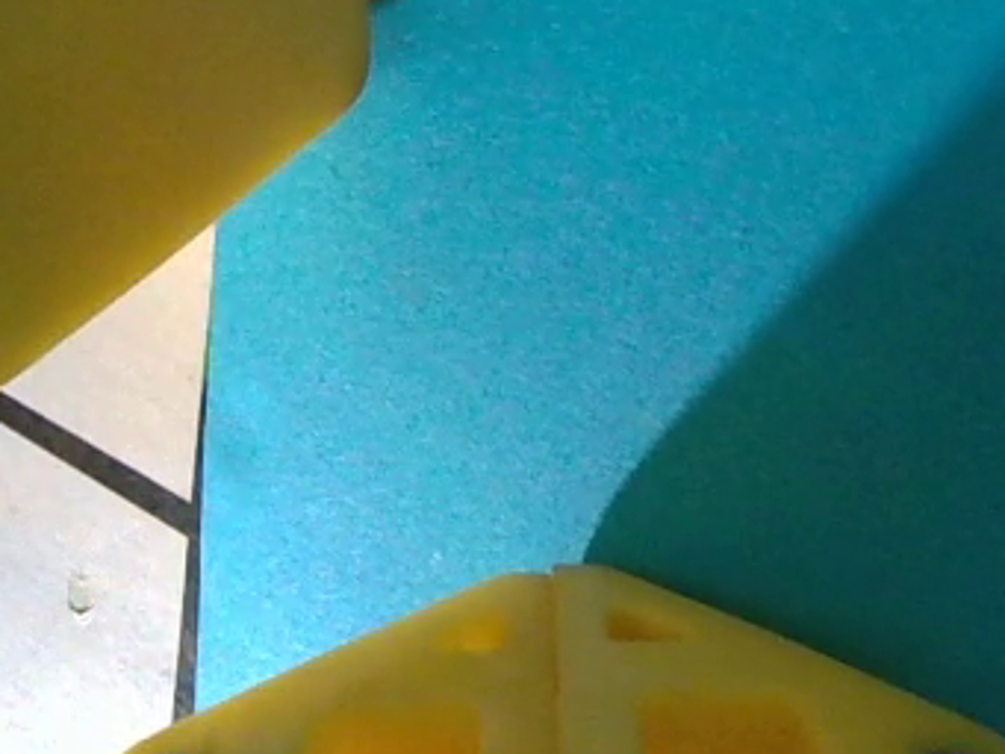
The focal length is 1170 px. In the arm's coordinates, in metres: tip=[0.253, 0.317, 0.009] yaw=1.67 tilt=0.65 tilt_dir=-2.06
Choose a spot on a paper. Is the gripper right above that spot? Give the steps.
Paper: pixel (853, 80)
Spot straight below the gripper: (563, 630)
Error right in the picture ≈ 0.023 m
Error up in the picture ≈ 0.044 m
Picture right, in the arm's axes = (cos(yaw), sin(yaw)) = (cos(1.67), sin(1.67)) = (-0.099, 0.995)
Picture up, in the arm's axes = (-sin(yaw), cos(yaw)) = (-0.995, -0.099)
Move = error right × picture right + error up × picture up = 0.023 × (-0.099, 0.995) + 0.044 × (-0.995, -0.099) = (-0.046, 0.019) m
Target = tip + move = (0.253, 0.317) + (-0.046, 0.019) = (0.207, 0.336) m
Distance to move = √((-0.046)² + 0.019²) = 0.050 m
Lined up (within 0.02 m)? 0.050 ≥ 0.02, so no
